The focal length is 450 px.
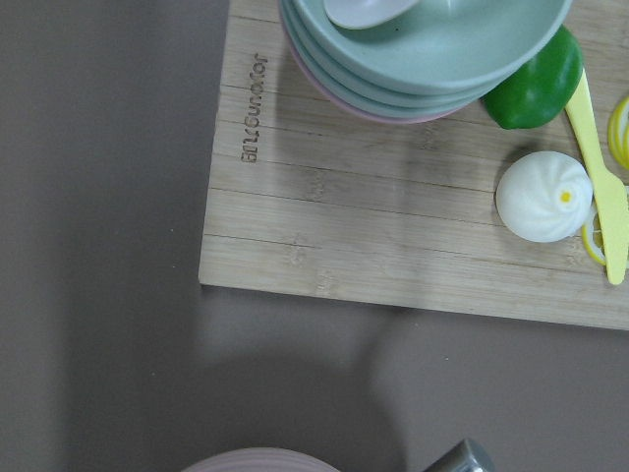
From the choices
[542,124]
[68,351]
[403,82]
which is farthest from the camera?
[68,351]

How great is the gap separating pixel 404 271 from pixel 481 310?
0.203 ft

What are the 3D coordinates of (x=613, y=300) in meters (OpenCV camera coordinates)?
(0.215, 0.047, 0.326)

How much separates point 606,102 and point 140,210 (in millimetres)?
330

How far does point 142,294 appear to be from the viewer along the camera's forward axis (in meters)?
0.31

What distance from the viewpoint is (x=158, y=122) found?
1.000 ft

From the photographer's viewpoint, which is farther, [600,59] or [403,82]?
[600,59]

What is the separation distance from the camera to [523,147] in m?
0.31

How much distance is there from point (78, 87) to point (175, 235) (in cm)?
11.7

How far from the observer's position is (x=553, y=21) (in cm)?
20.1

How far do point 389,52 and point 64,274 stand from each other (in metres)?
0.25

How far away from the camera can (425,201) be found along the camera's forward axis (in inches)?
12.21

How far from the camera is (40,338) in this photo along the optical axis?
307 mm

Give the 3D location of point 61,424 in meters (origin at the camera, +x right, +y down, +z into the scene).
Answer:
(-0.174, 0.130, 0.311)

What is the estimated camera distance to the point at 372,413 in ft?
1.07

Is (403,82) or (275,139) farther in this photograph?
(275,139)

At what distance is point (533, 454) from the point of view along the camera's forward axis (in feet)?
1.10

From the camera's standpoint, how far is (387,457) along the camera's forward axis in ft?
1.07

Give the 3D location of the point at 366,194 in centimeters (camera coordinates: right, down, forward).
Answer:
(3.4, -2.7, 30.6)

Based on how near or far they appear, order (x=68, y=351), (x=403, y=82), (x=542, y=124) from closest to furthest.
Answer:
(x=403, y=82)
(x=542, y=124)
(x=68, y=351)

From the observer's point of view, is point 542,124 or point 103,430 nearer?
point 542,124

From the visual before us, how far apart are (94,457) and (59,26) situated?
0.960ft

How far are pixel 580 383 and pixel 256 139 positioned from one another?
293mm
